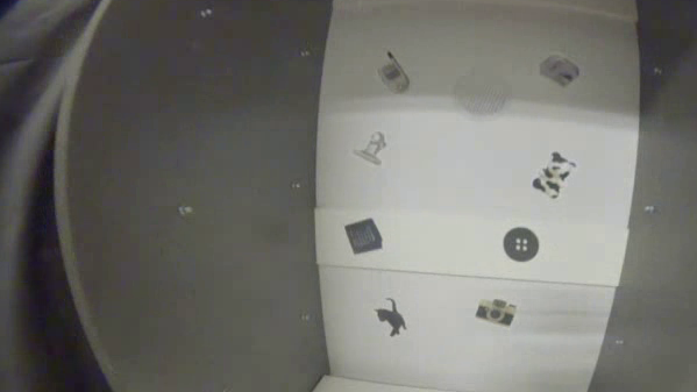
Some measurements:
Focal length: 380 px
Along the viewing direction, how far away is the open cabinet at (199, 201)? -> 30.9cm
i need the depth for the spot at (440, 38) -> 45.2cm
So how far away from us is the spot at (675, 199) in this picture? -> 25.4cm
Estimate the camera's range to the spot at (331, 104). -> 50.5cm
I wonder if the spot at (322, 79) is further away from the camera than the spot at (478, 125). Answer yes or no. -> yes
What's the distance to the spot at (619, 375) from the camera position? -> 30.2cm
